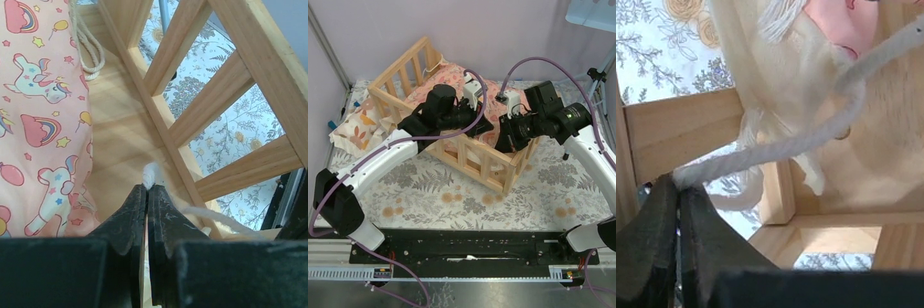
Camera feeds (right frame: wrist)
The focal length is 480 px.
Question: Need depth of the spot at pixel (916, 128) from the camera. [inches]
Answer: 11.4 inches

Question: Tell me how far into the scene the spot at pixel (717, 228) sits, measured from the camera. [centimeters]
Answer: 9.7 centimeters

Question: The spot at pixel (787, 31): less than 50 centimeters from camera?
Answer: yes

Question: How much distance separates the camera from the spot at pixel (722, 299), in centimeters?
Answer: 3.5 centimeters

